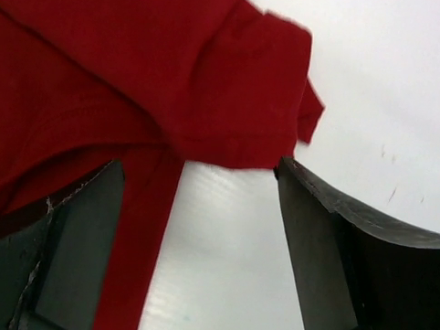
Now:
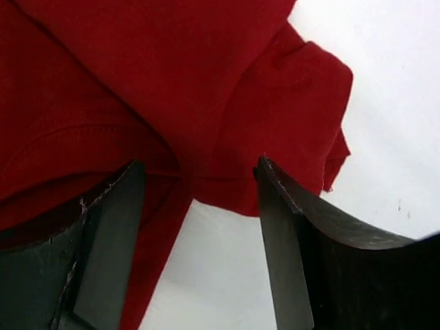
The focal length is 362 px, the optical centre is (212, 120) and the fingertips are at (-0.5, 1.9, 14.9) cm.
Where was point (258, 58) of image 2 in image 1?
[218, 32]
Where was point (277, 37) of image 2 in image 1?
[234, 11]
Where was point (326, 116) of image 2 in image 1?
[289, 73]
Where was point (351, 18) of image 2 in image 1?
out of view
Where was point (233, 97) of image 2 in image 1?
[198, 66]
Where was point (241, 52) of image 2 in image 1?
[198, 27]
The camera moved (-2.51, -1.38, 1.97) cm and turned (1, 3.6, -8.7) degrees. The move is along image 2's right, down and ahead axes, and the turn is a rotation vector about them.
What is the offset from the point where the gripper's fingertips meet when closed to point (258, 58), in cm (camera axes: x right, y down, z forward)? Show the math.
Same point in image 1: (218, 32)
Lens distortion: small
With the camera's turn undone = (218, 32) rotated by (-1, -3.6, 8.7) degrees = (208, 39)
Disparity in x = 208 - 258 = -50 px
Pixels from centre = 208 - 212 = -4 px
Depth = (focal length * move right - pixels from centre * move ahead) / disparity = (362 * (-2.51) - (-4) * 1.97) / (-50) = (-908.62 - (-7.88)) / (-50) = -900.74 / (-50) = 18.0 cm
Right of the camera = (x - centre x) * depth / focal length = (258 - 212) * 18.0 / 362 = 2.3 cm
Down from the camera = (y - centre y) * depth / focal length = (58 - 120) * 18.0 / 362 = -3.1 cm
Offset = (right, down, depth) - fingertips = (2.3, -3.1, 18.0) - (-0.5, 1.9, 14.9) = (2.8, -5.0, 3.1) cm
If I closed now, would that point be between the fingertips? no
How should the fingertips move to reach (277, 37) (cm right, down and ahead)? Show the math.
Same point in image 1: (234, 11)
Lens distortion: small
With the camera's turn undone = (234, 11) rotated by (-1, -3.6, 8.7) degrees = (227, 21)
Disparity in x = 227 - 277 = -50 px
Pixels from centre = 227 - 212 = 15 px
Depth = (focal length * move right - pixels from centre * move ahead) / disparity = (362 * (-2.51) - 15 * 1.97) / (-50) = (-908.62 - 29.55) / (-50) = -938.17 / (-50) = 18.8 cm
Right of the camera = (x - centre x) * depth / focal length = (277 - 212) * 18.8 / 362 = 3.4 cm
Down from the camera = (y - centre y) * depth / focal length = (37 - 120) * 18.8 / 362 = -4.3 cm
Offset = (right, down, depth) - fingertips = (3.4, -4.3, 18.8) - (-0.5, 1.9, 14.9) = (3.9, -6.2, 3.9) cm
If I closed now, would that point be between the fingertips? no
